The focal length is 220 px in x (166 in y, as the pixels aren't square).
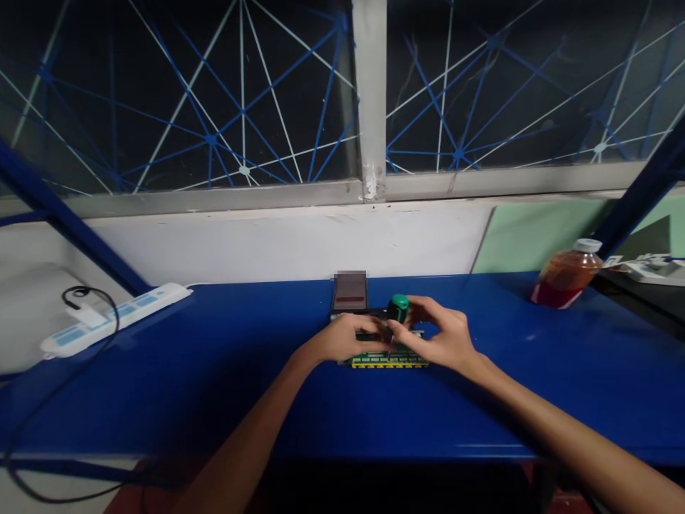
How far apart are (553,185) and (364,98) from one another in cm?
50.3

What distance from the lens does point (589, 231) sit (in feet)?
1.517

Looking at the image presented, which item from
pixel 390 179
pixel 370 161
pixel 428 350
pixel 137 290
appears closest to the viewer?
pixel 428 350

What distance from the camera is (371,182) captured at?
474 millimetres

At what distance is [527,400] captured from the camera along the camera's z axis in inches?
9.04

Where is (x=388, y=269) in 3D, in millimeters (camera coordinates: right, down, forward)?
(121, 44, 571)

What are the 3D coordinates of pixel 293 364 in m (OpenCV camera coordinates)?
(-0.060, 0.176, 0.280)

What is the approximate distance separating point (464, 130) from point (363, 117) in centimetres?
22.3

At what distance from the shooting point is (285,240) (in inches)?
20.72

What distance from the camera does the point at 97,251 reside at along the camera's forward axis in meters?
0.585

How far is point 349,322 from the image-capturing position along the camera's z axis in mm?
302

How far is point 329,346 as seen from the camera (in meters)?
0.285

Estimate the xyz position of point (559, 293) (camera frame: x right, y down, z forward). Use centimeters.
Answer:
(40.4, 8.9, 39.5)

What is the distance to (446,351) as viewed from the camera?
0.242 m

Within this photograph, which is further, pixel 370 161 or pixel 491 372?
pixel 370 161

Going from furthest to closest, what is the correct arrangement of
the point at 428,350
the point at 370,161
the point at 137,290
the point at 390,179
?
the point at 137,290
the point at 390,179
the point at 370,161
the point at 428,350

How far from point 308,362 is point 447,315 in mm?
184

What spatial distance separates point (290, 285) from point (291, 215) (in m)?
0.237

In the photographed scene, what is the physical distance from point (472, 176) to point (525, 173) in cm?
12.3

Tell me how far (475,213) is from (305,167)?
38.6 centimetres

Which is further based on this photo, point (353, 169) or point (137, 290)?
point (137, 290)

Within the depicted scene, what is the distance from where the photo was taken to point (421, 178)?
0.509 m
